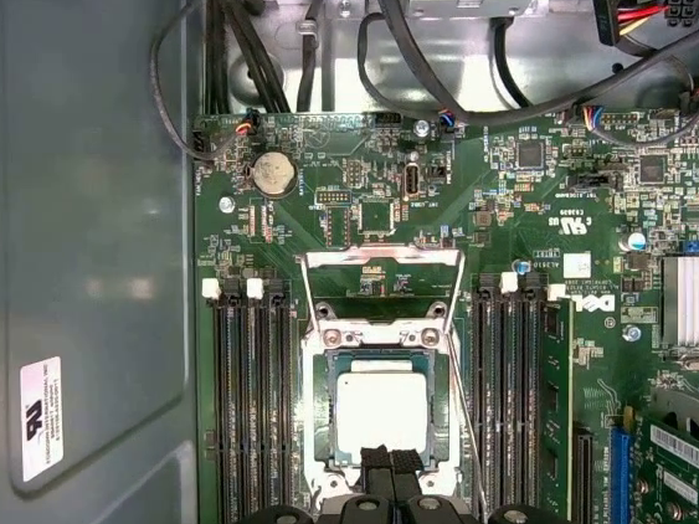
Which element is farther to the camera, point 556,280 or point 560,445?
point 556,280

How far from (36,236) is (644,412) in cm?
24.3

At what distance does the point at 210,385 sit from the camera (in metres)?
0.242

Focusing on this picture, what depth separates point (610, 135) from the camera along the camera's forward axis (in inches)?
8.61

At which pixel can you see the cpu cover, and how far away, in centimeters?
[383,411], 22.9 centimeters

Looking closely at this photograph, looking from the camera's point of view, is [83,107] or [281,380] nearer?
[83,107]

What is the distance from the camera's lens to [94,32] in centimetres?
16.6

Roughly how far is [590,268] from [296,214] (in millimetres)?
145

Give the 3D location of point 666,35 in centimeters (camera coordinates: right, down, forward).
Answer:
(15.7, -11.3, 24.1)

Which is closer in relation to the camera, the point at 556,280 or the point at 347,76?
the point at 556,280

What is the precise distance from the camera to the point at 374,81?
256 millimetres

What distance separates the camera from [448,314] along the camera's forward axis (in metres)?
0.230

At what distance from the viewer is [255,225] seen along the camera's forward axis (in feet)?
0.796

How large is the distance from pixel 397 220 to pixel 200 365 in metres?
0.121

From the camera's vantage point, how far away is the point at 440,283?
0.779ft

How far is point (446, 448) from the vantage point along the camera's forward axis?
235 mm

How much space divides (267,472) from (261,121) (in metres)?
0.173

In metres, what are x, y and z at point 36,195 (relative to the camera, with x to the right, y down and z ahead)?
(-0.085, -0.018, 0.135)
